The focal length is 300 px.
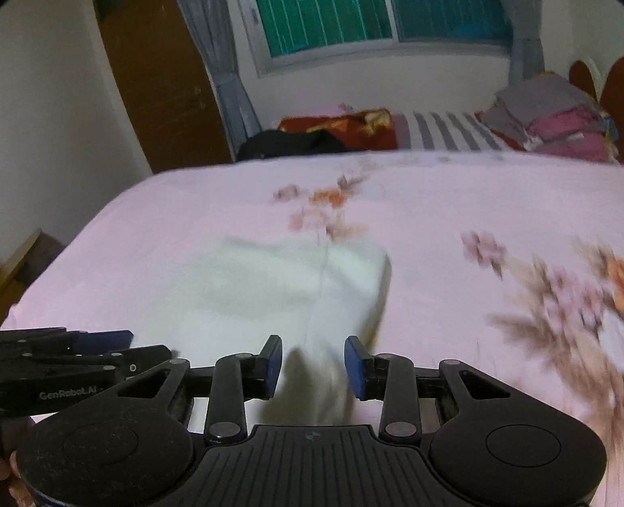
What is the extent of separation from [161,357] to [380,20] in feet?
6.394

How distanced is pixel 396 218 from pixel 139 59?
7.780 feet

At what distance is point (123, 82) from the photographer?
1.722m

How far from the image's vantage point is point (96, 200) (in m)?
1.856

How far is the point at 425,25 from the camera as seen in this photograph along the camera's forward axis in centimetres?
130.2

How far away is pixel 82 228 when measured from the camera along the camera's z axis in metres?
1.743

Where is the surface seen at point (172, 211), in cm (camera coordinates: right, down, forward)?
(-21.6, -6.7, 42.5)

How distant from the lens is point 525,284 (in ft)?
0.644

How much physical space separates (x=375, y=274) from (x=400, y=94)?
68.33 inches

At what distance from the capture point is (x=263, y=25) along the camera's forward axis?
1.483m

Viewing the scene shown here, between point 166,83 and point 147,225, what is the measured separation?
1943 mm

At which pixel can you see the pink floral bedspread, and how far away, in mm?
(453, 202), 301 mm

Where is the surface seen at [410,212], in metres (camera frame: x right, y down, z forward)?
(0.104, -0.043, 0.301)

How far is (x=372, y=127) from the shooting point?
1107mm

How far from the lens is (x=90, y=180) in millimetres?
1779

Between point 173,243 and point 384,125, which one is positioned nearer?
point 173,243

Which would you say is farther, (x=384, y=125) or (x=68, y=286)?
(x=384, y=125)

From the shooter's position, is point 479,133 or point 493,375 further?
point 479,133
